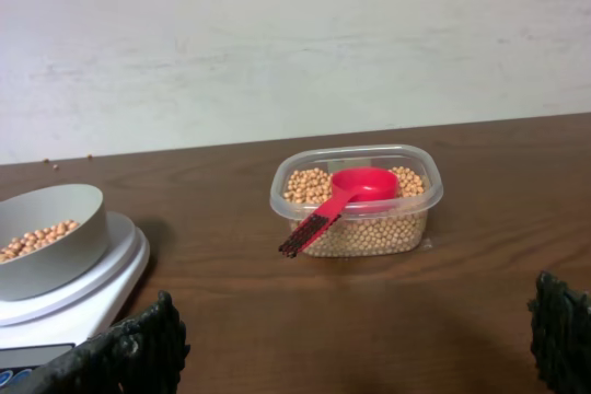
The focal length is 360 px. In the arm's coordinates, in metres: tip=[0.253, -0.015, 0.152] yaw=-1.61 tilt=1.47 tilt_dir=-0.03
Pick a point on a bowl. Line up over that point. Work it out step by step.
Bowl: pixel (42, 269)
Going straight down, the gripper lands: below the image
Offset right in the image ~ -0.243 m
Offset up in the image ~ 0.140 m
Image right, in the arm's axes = (cos(yaw), sin(yaw)) = (cos(-1.61), sin(-1.61)) = (-0.039, -0.999)
Image up, in the arm's axes = (-sin(yaw), cos(yaw)) = (0.999, -0.039)
Move = offset right * image right + offset up * image up = -0.243 * (-0.039, -0.999) + 0.140 * (0.999, -0.039) = (0.149, 0.237) m
New position = tip + move = (0.253, -0.015) + (0.149, 0.237) = (0.402, 0.222) m
Distance to move = sqrt(0.149**2 + 0.237**2) = 0.280 m
Already lined up (within 0.02 m)? 0.280 >= 0.02, so no
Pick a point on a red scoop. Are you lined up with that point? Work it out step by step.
Red scoop: pixel (366, 184)
Going straight down, the gripper lands: below the image
Offset right in the image ~ 0.012 m
Offset up in the image ~ 0.241 m
Image right, in the arm's axes = (cos(yaw), sin(yaw)) = (cos(-1.61), sin(-1.61)) = (-0.039, -0.999)
Image up, in the arm's axes = (-sin(yaw), cos(yaw)) = (0.999, -0.039)
Move = offset right * image right + offset up * image up = 0.012 * (-0.039, -0.999) + 0.241 * (0.999, -0.039) = (0.240, -0.021) m
New position = tip + move = (0.253, -0.015) + (0.240, -0.021) = (0.493, -0.036) m
Distance to move = sqrt(0.240**2 + (-0.021)**2) = 0.241 m
Lined up (within 0.02 m)? 0.241 >= 0.02, so no
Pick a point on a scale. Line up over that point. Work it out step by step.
Scale: pixel (49, 322)
Going straight down, the gripper lands: below the image
Offset right in the image ~ -0.249 m
Offset up in the image ~ 0.126 m
Image right, in the arm's axes = (cos(yaw), sin(yaw)) = (cos(-1.61), sin(-1.61)) = (-0.039, -0.999)
Image up, in the arm's axes = (-sin(yaw), cos(yaw)) = (0.999, -0.039)
Move = offset right * image right + offset up * image up = -0.249 * (-0.039, -0.999) + 0.126 * (0.999, -0.039) = (0.136, 0.244) m
New position = tip + move = (0.253, -0.015) + (0.136, 0.244) = (0.389, 0.229) m
Distance to move = sqrt(0.136**2 + 0.244**2) = 0.279 m
Already lined up (within 0.02 m)? 0.279 >= 0.02, so no
